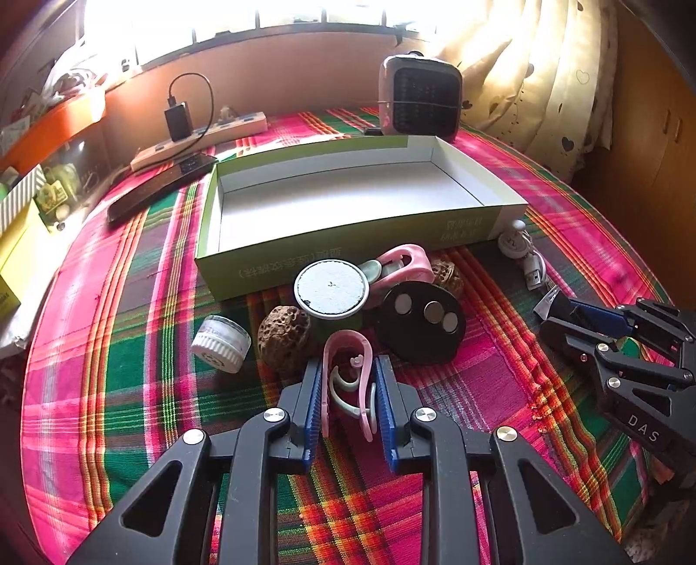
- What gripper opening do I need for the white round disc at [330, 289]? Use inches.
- Around 1.3 inches.
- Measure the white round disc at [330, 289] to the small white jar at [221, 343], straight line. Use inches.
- Around 2.2 inches.
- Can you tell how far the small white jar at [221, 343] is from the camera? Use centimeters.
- Around 11.0 centimeters.
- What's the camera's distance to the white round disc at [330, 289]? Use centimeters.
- Around 12.1 centimeters.
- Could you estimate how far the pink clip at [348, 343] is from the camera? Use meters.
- Around 0.123 meters.
